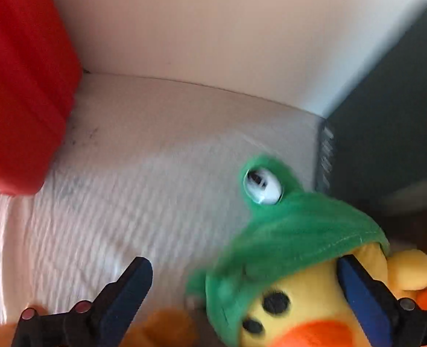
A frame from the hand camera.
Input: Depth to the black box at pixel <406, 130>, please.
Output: The camera sees the black box at pixel <406, 130> at a depth of 95mm.
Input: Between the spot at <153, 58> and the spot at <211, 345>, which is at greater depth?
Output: Comparing the spot at <153, 58> with the spot at <211, 345>, the object at greater depth is the spot at <153, 58>.
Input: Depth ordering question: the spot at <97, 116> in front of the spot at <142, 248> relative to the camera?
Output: no
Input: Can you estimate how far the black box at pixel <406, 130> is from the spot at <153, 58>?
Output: Measured point to point, the spot at <153, 58> and the black box at pixel <406, 130> are 212mm apart.
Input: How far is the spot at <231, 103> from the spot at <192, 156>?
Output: The actual distance between the spot at <231, 103> and the spot at <192, 156> is close to 65mm.
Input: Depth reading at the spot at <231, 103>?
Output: The camera sees the spot at <231, 103> at a depth of 206mm.
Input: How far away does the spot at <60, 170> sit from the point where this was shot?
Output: Seen from the camera, the spot at <60, 170> lies at a depth of 178mm.
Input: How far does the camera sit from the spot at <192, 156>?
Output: The camera is separated from the spot at <192, 156> by 186mm.
